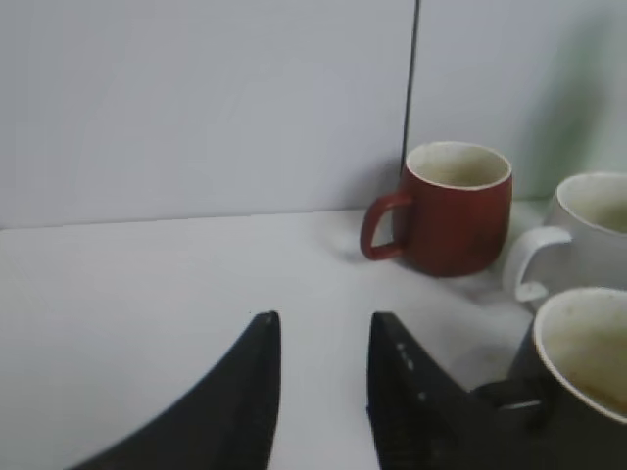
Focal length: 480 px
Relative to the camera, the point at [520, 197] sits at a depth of 480 mm.
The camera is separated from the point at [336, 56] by 391 mm.
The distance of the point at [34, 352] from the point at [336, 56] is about 310 mm.
